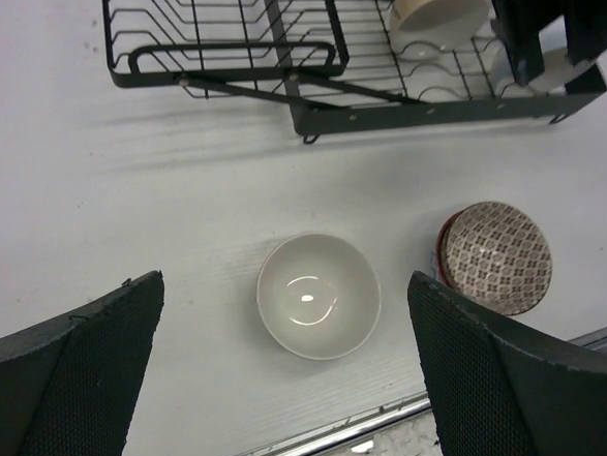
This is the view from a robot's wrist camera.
**Question:** Order the point at (337,145) and the point at (496,237) by distance to the camera: which is closest? Reply in plain English.
**Answer:** The point at (496,237), by the look of it.

**Question:** Need depth of the point at (261,254) from the camera. Reply in plain English.
**Answer:** It's 43.2 cm away.

**Question:** What's the z-distance of the point at (17,322) from the camera? Reply in plain English.
**Answer:** Estimated at 36.6 cm.

**Question:** How far into the scene is the point at (540,249), counting from the camera? Reply in plain English.
**Answer:** About 41.0 cm from the camera.

**Question:** Give me the range from the camera to the point at (398,177). Reply in plain English.
**Answer:** The point at (398,177) sits about 49.7 cm away.

**Question:** Report the depth value at the point at (28,56). Reply in plain English.
**Answer:** About 44.6 cm.

**Question:** How far is the point at (261,254) away from the point at (28,56)? Reply in plain English.
**Answer:** It comes to 34.1 cm.

